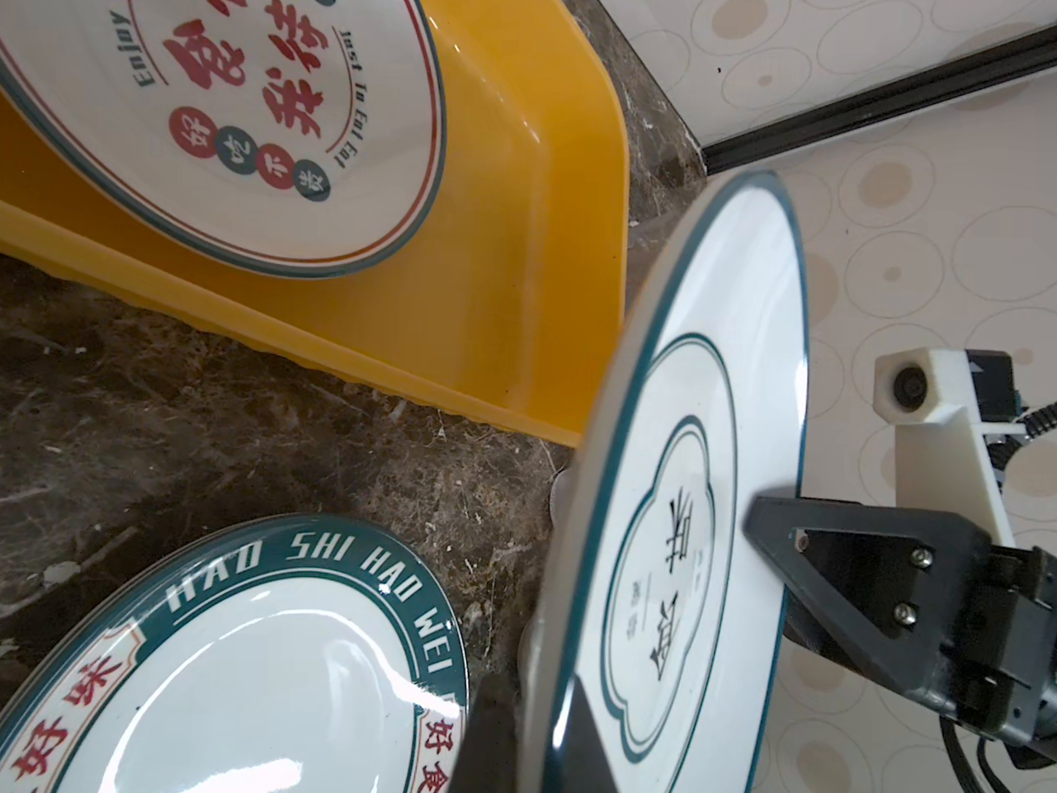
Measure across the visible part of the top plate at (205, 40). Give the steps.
Real size ≈ 18.9 cm
Opposite edges: (2, 85), (441, 85)
Apparent size = 441 - 2 = 439 px
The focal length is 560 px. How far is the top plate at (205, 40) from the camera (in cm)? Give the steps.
Depth = focal length · real size / apparent size = 560 · 18.9 / 439 = 24.1 cm
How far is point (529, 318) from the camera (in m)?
0.397
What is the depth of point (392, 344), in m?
0.296
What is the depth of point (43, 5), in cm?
17.8
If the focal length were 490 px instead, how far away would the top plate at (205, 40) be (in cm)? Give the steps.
Depth = focal length · real size / apparent size = 490 · 18.9 / 439 = 21.1 cm
